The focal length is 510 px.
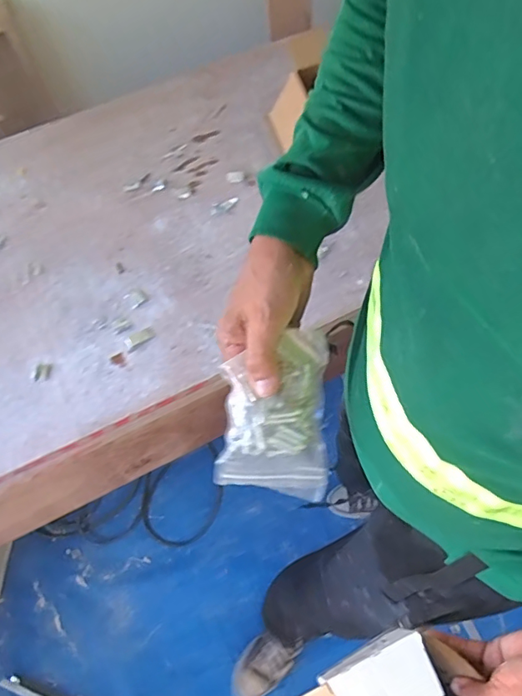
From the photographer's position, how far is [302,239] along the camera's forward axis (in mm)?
452

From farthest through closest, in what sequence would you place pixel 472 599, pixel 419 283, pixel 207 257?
pixel 207 257 → pixel 472 599 → pixel 419 283

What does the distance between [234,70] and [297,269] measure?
75.2 centimetres

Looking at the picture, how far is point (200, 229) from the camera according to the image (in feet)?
2.850

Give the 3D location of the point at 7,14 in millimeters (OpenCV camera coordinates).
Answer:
(-547, -710, 1215)

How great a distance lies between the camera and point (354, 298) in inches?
31.55

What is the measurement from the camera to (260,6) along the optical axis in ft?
5.011

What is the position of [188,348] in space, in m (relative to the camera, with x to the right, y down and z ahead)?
(-0.108, 0.004, 0.771)

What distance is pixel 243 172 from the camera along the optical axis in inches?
35.97

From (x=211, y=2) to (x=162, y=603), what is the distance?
1536mm

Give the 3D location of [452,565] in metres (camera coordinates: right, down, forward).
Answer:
(0.195, 0.222, 0.488)

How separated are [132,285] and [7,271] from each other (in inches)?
8.25

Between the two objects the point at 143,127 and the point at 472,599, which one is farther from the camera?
the point at 143,127

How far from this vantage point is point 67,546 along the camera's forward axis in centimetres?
129.2

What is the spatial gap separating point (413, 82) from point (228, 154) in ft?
2.399

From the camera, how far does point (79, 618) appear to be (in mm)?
1209

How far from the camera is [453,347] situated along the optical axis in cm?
30.2

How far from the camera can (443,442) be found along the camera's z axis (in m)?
0.330

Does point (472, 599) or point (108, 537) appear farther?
point (108, 537)

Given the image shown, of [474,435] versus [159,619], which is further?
[159,619]

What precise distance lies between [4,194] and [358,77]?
27.96 inches

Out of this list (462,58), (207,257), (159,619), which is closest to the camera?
(462,58)

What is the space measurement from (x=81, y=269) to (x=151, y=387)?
0.787 feet
